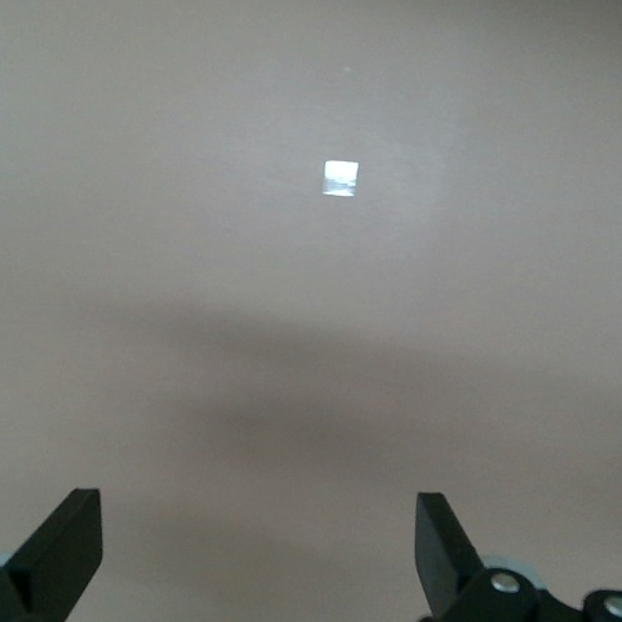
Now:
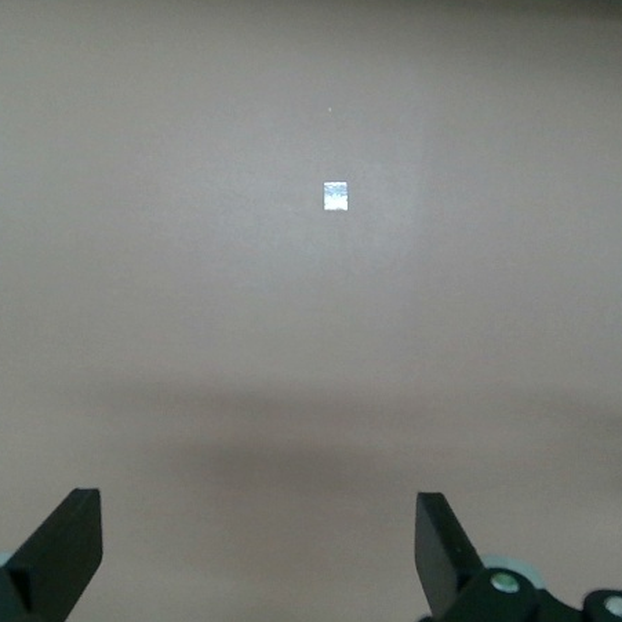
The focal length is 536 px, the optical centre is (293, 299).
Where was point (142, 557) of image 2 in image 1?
hidden
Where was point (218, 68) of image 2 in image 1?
[217, 2]
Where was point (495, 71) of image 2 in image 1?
[563, 42]
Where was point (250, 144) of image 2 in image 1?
[245, 102]
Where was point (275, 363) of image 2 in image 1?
[245, 366]
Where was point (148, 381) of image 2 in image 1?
[98, 366]
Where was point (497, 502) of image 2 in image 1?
hidden
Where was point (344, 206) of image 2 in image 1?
[348, 192]
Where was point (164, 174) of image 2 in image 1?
[139, 127]
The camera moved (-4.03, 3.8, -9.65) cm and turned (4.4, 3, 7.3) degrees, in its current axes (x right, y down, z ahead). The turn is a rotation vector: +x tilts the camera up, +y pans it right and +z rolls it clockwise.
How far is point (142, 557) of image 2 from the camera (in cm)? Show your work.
Match in image 1: hidden, so can't triangulate
Estimated depth ≈ 60.6 cm
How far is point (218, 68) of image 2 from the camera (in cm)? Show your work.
Match in image 1: (217, 2)
Lens distortion: small
Corrected for the turn = (217, 2) rotated by (-4.4, -3, -7.3) degrees = (158, 64)
Shift in x = 158 - 218 = -60 px
Pixels from centre = 158 - 293 = -135 px
Depth = (focal length · move right - pixels from centre · move ahead) / shift = (536 · (-4.03) - (-135) · (-9.65)) / (-60) = (-2160.08 - 1302.75) / (-60) = -3462.83 / (-60) = 57.7 cm
